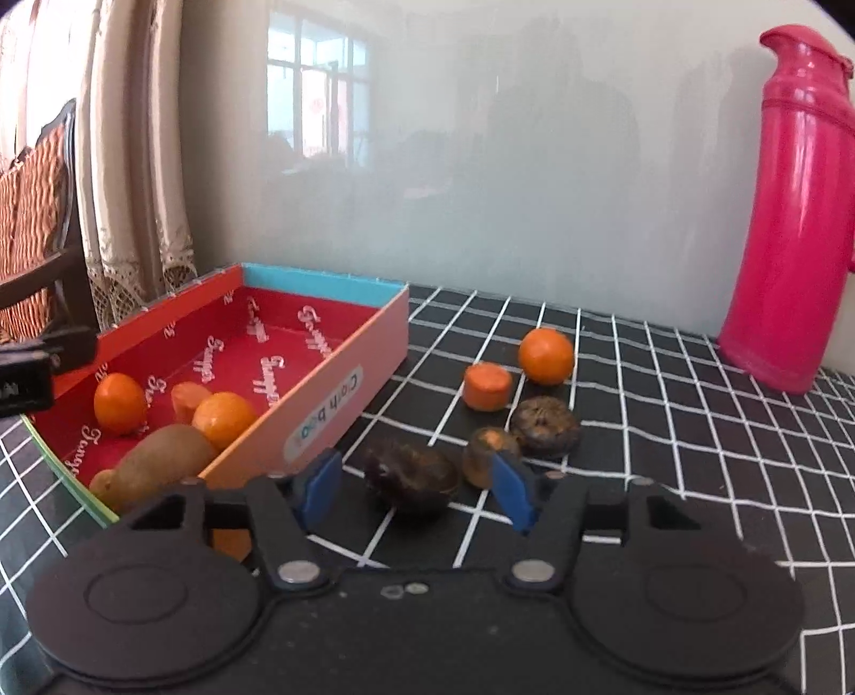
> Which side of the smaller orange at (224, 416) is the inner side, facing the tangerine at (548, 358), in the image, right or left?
Right
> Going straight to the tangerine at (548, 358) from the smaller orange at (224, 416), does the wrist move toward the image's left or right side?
Right
